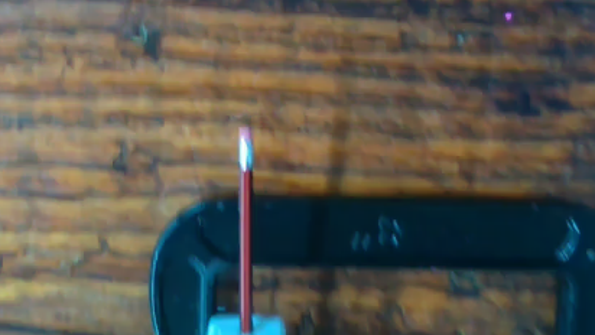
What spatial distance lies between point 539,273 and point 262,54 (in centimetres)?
22.3

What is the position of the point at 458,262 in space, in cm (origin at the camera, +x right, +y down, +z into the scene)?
(9.9, 5.8, 40.9)

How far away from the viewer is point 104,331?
0.417 meters

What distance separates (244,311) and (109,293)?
0.102m

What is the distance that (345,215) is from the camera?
0.402 metres

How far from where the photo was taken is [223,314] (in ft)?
1.351

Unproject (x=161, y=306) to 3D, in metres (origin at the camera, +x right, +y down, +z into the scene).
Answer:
(-0.086, 0.087, 0.403)

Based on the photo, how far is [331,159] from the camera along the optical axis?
410 millimetres

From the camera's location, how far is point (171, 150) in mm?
403

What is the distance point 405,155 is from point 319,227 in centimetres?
7.0

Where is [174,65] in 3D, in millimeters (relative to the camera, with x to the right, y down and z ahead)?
(-76, -62, 396)

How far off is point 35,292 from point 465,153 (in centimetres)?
28.7

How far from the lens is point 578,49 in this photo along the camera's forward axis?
410mm

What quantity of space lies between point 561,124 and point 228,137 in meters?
0.204

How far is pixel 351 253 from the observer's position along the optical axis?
1.330 ft

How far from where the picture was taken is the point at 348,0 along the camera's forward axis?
1.304 feet

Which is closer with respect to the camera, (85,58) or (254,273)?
(85,58)

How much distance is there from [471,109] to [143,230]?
218 mm

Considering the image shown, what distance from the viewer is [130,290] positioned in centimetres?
41.4
